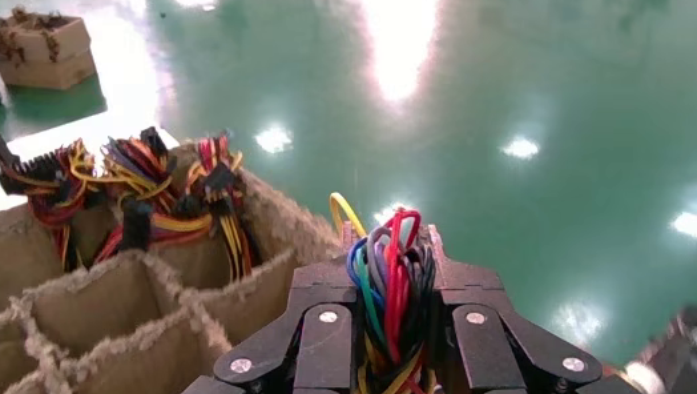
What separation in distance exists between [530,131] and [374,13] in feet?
5.404

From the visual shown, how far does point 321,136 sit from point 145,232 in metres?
2.233

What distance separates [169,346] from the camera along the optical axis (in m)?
0.387

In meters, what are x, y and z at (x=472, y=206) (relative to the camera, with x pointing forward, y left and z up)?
(2.192, -0.469, -0.041)

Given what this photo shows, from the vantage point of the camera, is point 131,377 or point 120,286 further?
point 120,286

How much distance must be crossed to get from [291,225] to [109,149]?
16.0cm

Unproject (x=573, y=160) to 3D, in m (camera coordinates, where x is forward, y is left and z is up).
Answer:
(2.422, -0.939, 0.149)

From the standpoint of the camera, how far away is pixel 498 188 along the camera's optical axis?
2.277 m

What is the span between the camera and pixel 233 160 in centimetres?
48.8

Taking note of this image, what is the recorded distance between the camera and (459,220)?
2129 millimetres

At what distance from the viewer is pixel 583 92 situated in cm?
290.0

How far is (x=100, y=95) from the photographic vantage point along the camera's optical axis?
2.968 meters

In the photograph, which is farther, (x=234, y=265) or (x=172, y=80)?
(x=172, y=80)

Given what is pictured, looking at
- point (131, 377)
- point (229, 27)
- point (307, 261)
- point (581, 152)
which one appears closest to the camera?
point (131, 377)

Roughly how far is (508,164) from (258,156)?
1.053m

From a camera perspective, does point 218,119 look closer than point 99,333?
No

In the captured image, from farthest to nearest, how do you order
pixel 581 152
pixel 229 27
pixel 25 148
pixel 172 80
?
pixel 229 27
pixel 172 80
pixel 581 152
pixel 25 148

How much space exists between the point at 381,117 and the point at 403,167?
1.392ft

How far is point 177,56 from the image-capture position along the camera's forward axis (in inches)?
132.83

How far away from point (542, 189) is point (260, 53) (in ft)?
6.124

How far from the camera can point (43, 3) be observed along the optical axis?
4.134 meters

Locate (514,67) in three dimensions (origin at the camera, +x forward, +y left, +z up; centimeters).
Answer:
(315.2, -88.7, 68.9)

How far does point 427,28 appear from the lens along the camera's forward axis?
3626 mm
